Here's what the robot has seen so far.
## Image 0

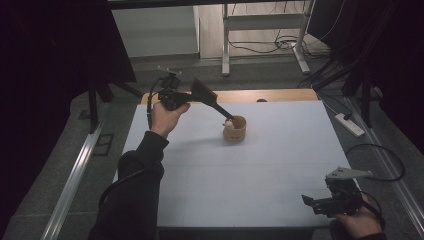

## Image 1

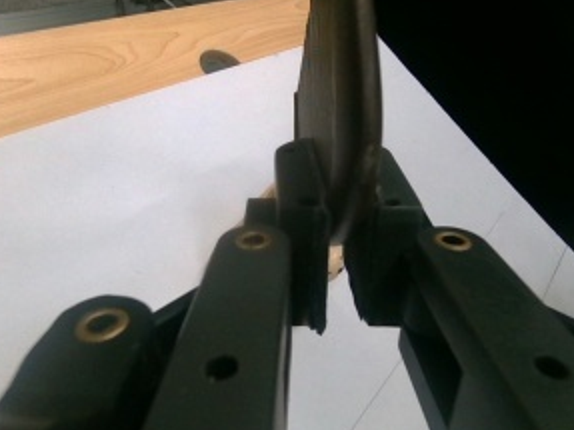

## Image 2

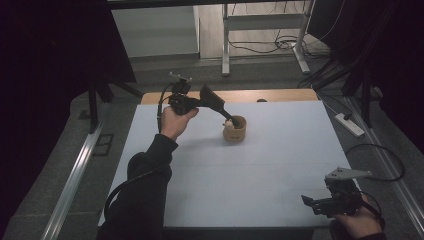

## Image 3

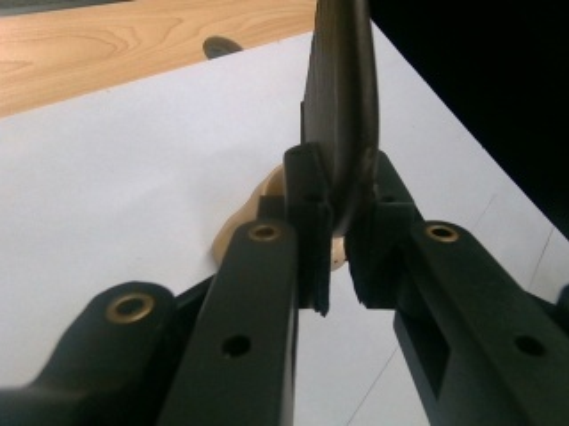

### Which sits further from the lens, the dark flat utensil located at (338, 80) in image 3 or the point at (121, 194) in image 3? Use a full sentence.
Of the point at (121, 194) in image 3 and the dark flat utensil located at (338, 80) in image 3, the camera is farther from the point at (121, 194) in image 3.

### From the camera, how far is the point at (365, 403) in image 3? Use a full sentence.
As far as I can tell, the point at (365, 403) in image 3 is 27.3 centimetres from the camera.

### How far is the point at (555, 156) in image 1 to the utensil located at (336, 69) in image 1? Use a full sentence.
The utensil located at (336, 69) in image 1 lies at a distance from the point at (555, 156) in image 1 of about 90.5 centimetres.

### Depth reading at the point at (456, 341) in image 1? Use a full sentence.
The picture puts the point at (456, 341) in image 1 at a depth of 6.4 centimetres.

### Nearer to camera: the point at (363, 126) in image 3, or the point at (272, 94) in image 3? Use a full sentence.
Between the point at (363, 126) in image 3 and the point at (272, 94) in image 3, the one that comes first in depth is the point at (363, 126) in image 3.

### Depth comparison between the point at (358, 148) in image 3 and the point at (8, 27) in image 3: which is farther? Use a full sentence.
Looking at the point at (358, 148) in image 3 and the point at (8, 27) in image 3, the one further back is the point at (8, 27) in image 3.

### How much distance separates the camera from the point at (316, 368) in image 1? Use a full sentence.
The camera's distance to the point at (316, 368) in image 1 comes out to 30.9 centimetres.

